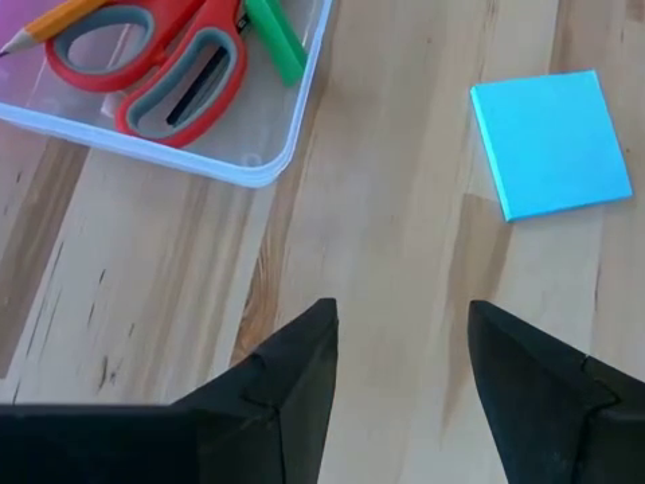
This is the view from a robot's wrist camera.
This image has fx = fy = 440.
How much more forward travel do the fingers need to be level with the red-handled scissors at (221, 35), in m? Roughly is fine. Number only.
0.12
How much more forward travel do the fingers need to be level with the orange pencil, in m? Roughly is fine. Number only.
0.10
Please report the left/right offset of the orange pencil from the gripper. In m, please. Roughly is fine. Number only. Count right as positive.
-0.14
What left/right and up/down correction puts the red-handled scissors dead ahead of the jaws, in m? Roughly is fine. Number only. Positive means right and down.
(-0.08, -0.08)
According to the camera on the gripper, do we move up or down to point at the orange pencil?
up
